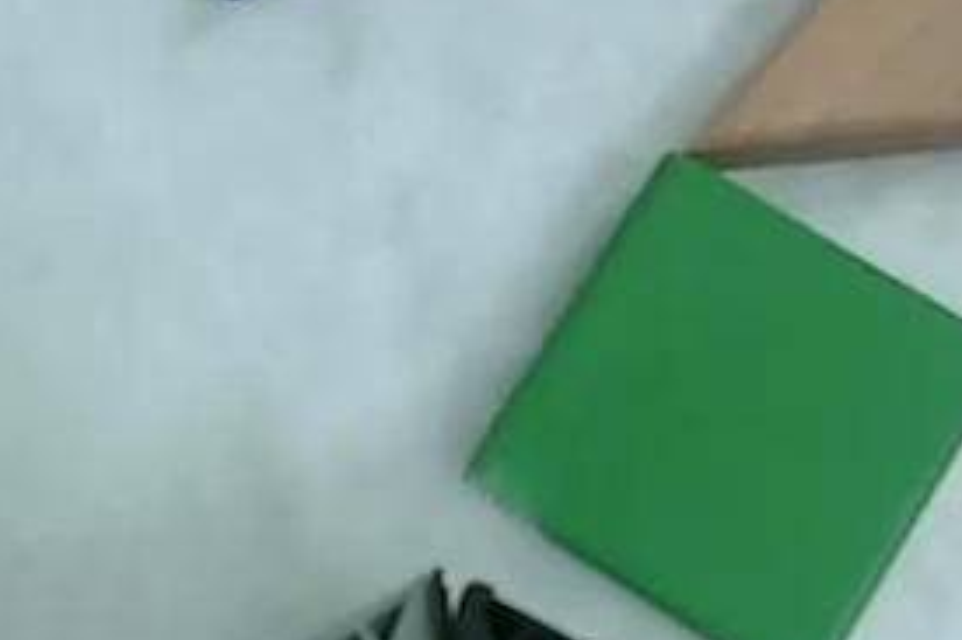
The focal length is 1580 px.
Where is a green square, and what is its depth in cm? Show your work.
Pixel: (739, 417)
Endpoints: (563, 316), (911, 524)
Apparent size = √((911 − 563)² + (524 − 316)²) = 405 px
Actual size ≈ 3.3 cm
Distance from the camera = focal length × actual size ÷ apparent size = 1580 × 3.3 ÷ 405 = 12.9 cm
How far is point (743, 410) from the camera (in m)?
0.128
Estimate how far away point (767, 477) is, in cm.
12.7
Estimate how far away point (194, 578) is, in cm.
13.3
